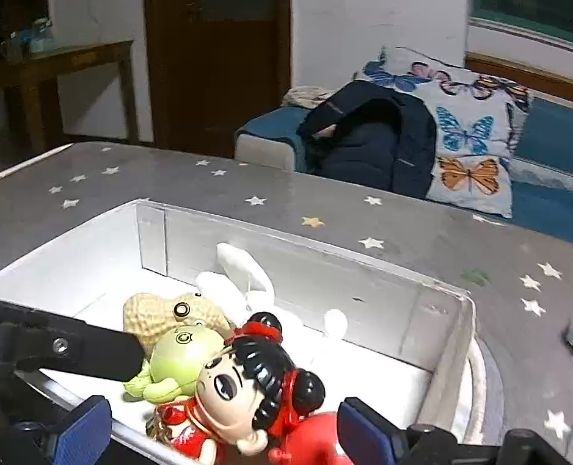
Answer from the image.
> Can you tell how far the spot at (451, 234) is from the camera? (in cm) Roughly is fine. Number only.
51
> For this image, determine the depth of the spot at (19, 151). (in cm) Roughly is fine. Number only.
279
> Estimate the true distance between the spot at (451, 234) and the spot at (64, 31). (in cm) Roughly is fine. Number only.
272
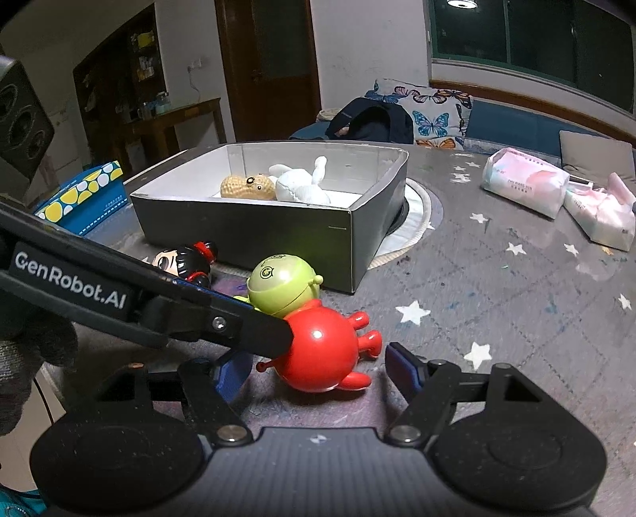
> Can you tell how far the spot at (136, 319) is from the camera? (in cm) Roughly is fine. Number only.
8
> For this image, determine the depth of the spot at (139, 61). (in cm) Roughly is fine. Number only.
214
> Estimate the true distance between the spot at (399, 94) and the spot at (136, 319). (in cm) Roughly is fine. Number only.
178
